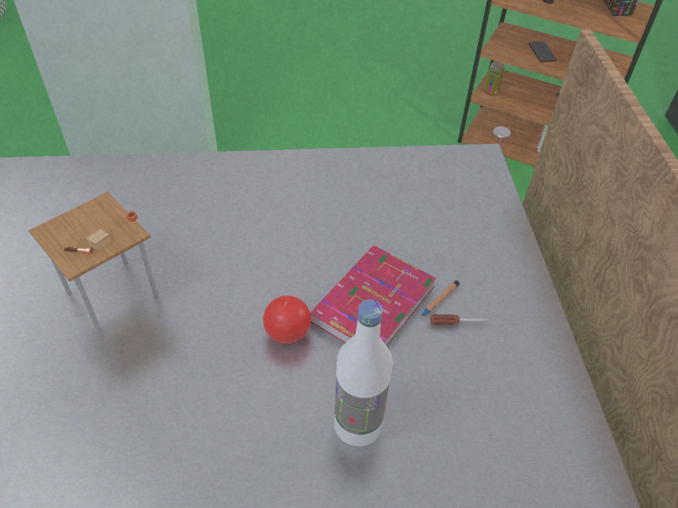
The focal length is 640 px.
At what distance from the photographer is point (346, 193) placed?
4.483 feet

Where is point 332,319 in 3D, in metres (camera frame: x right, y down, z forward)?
(-0.011, 0.114, 1.113)

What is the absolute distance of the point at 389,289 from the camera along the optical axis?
116.1cm

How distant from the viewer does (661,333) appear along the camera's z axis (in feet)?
3.477

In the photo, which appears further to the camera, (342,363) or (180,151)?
(180,151)

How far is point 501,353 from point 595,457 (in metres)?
0.219

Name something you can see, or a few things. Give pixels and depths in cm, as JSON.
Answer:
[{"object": "block", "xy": [98, 240], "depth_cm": 100.9}, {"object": "screwdriver", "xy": [451, 319], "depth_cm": 113.2}, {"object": "book", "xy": [378, 284], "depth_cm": 116.8}, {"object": "pen", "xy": [441, 297], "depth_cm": 117.1}]

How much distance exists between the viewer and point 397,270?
1.192 m

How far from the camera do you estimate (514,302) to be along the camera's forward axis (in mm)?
1182

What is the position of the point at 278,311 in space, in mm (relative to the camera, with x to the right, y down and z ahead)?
(-101, 95, 1062)

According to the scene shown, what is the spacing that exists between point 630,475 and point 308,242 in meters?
0.741

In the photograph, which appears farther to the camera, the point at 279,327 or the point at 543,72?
the point at 543,72

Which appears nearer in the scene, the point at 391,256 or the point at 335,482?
the point at 335,482

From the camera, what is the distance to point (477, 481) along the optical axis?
3.130 ft

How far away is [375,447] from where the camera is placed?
98.5 centimetres

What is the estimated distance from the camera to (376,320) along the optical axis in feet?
2.566

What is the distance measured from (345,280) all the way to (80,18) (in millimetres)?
1506

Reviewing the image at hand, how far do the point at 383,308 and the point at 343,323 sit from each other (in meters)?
0.079
